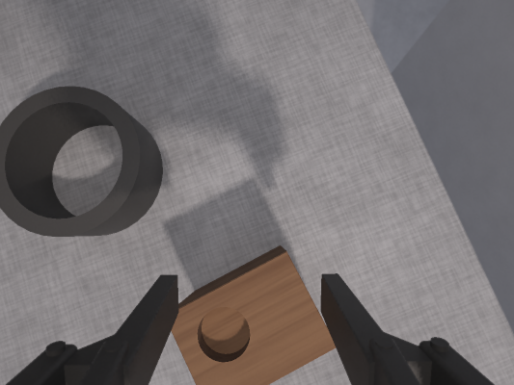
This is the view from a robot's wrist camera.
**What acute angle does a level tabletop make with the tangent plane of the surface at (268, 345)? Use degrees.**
0

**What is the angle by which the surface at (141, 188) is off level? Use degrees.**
90

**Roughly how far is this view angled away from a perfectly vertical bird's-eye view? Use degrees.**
7

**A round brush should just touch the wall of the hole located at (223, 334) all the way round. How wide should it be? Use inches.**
1

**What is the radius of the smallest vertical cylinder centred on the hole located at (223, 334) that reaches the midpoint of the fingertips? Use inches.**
1

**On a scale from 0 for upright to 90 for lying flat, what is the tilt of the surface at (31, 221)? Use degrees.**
90

